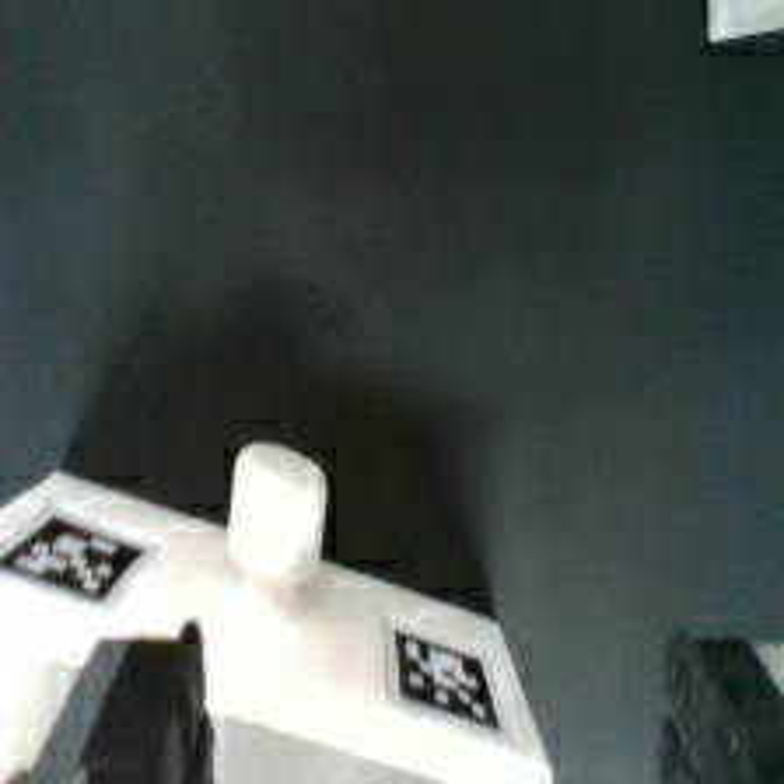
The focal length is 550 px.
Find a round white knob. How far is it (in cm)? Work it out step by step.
Pixel: (278, 495)
Opposite edges: (233, 512), (323, 523)
Size in pixels = √((323 - 233)² + (523 - 512)²) = 91 px
Physical size ≈ 1.8 cm
Depth = focal length × physical size / size in pixels = 550 × 1.8 / 91 = 10.9 cm
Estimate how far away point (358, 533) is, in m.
0.140
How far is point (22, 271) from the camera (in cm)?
13.0
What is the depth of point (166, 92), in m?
0.127
